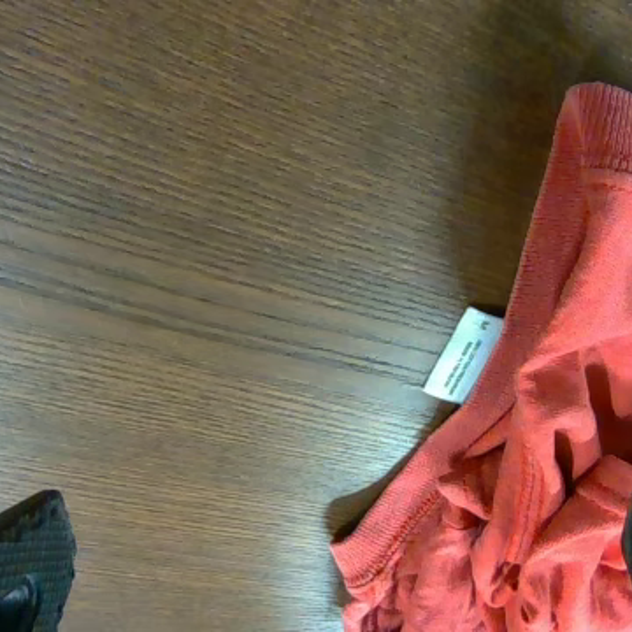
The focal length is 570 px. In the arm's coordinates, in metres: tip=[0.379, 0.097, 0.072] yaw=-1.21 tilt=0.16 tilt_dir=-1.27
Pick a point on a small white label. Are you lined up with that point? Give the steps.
Small white label: pixel (460, 353)
Where the gripper would land: (307, 305)
Error right in the picture ≈ 0.050 m
Error up in the picture ≈ -0.021 m
Picture right, in the arm's axes = (cos(yaw), sin(yaw)) = (cos(-1.21), sin(-1.21)) = (0.353, -0.936)
Picture up, in the arm's axes = (-sin(yaw), cos(yaw)) = (0.936, 0.353)
Move = error right × picture right + error up × picture up = 0.050 × (0.353, -0.936) + (-0.021) × (0.936, 0.353) = (-0.002, -0.054) m
Target = tip + move = (0.379, 0.097) + (-0.002, -0.054) = (0.377, 0.043) m
Distance to move = √((-0.002)² + (-0.054)²) = 0.054 m
Lined up (within 0.02 m)? 0.054 ≥ 0.02, so no
